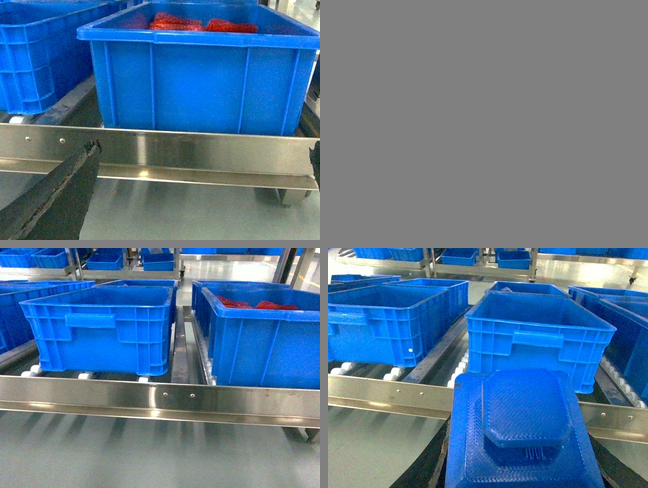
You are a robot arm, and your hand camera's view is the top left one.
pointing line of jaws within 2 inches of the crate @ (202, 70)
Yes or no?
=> No.
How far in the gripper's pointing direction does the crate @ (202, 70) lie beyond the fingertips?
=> 10.5 inches.
